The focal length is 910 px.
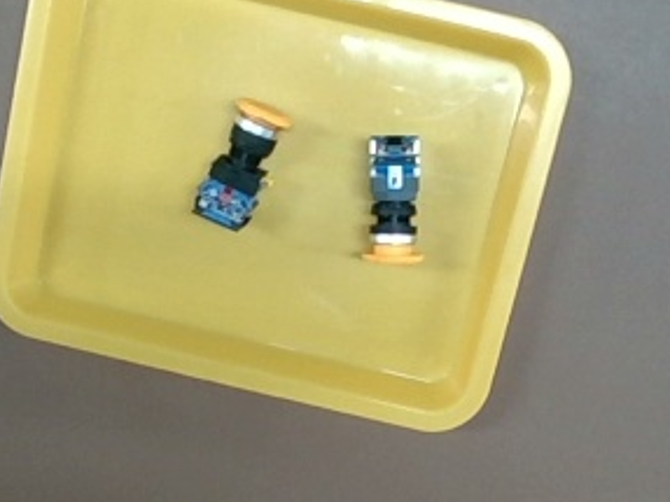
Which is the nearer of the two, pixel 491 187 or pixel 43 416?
pixel 491 187

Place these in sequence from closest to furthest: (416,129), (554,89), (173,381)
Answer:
(554,89) → (416,129) → (173,381)

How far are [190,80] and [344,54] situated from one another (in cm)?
10.0

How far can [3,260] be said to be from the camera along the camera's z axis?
0.578 meters

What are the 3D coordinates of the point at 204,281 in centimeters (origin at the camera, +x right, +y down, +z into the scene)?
(-8.6, 2.0, 59.8)

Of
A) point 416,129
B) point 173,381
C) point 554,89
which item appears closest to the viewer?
point 554,89

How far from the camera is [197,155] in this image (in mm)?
585

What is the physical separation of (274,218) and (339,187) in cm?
4.7

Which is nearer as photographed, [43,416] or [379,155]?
[379,155]

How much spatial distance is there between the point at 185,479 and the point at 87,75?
27.9 centimetres

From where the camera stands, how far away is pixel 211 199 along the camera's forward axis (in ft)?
1.828

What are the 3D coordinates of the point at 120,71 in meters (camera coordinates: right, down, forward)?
(-0.138, -0.115, 0.579)

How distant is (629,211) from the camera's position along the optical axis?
0.573 meters

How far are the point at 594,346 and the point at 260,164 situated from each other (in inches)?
9.71

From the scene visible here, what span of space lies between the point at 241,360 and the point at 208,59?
194mm

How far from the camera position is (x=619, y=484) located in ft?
1.973

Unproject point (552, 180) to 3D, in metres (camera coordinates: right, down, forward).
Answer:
(0.137, -0.044, 0.573)

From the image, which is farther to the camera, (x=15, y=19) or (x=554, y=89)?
(x=15, y=19)

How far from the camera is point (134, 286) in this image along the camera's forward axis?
60.1cm

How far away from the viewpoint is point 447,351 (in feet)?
1.952

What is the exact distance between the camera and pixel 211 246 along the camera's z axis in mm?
594

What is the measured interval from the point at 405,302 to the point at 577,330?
114 millimetres

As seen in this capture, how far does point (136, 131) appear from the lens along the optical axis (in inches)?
23.03
